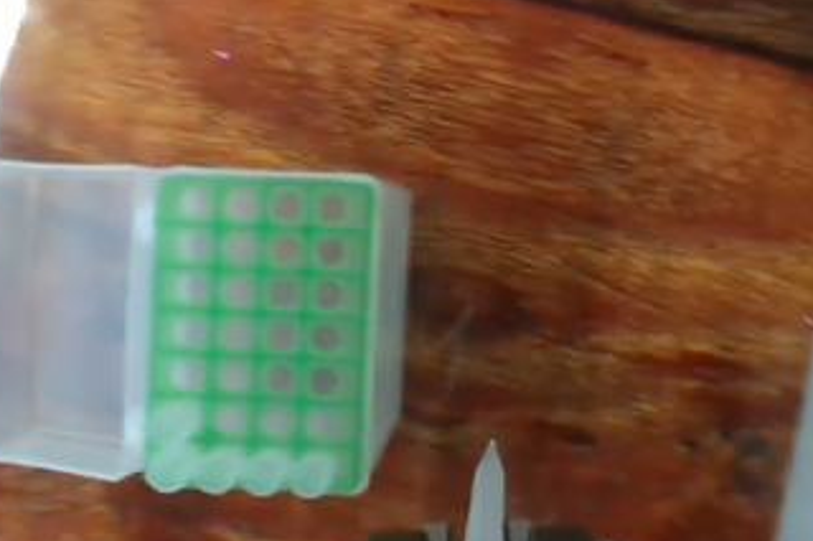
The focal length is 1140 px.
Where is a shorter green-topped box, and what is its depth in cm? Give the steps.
Position in the image: (189, 339)
Edges: (175, 489), (188, 169)
Size in pixels = √((188 - 175)² + (489 - 169)²) = 320 px
Real size ≈ 12.3 cm
Distance from the camera = focal length × real size / size in pixels = 1140 × 12.3 / 320 = 43.8 cm
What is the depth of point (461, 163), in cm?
57.6
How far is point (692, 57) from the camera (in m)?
0.572
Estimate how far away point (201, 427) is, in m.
0.444
